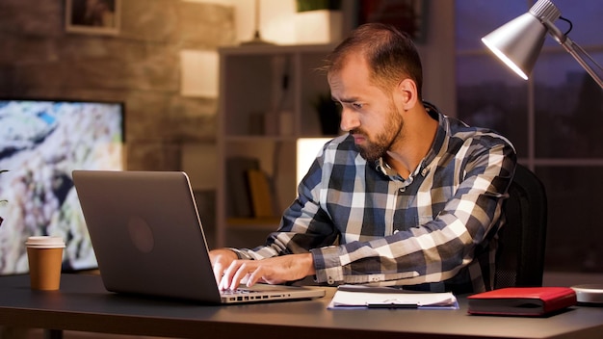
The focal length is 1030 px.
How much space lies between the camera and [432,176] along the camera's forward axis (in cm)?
229

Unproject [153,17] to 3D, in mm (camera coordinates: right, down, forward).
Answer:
(-673, -690, 4668)

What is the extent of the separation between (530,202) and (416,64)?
42 cm

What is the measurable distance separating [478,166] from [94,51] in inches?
102

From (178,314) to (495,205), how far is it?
79 centimetres

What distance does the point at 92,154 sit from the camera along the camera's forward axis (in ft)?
13.5

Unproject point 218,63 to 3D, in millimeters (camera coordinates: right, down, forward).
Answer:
(-396, -506, 4879)

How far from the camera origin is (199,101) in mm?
4895

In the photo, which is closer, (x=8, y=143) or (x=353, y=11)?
(x=8, y=143)

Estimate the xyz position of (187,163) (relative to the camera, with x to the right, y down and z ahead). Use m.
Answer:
(-0.53, -0.03, 4.80)

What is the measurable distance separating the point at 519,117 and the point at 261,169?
3.96 ft

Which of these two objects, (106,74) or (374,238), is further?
(106,74)

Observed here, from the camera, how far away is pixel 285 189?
4.67m

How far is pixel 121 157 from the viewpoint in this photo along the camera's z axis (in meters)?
4.28

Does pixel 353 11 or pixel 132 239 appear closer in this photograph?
pixel 132 239

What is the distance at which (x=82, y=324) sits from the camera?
1.70 m

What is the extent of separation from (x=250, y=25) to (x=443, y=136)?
274cm

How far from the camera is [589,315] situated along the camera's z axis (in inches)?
66.5

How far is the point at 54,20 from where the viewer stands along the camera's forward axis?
424 cm

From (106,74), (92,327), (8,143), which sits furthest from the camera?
(106,74)

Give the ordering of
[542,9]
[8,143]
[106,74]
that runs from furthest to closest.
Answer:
1. [106,74]
2. [8,143]
3. [542,9]

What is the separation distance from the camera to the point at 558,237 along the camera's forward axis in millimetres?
4113

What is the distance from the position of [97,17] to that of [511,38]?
107 inches
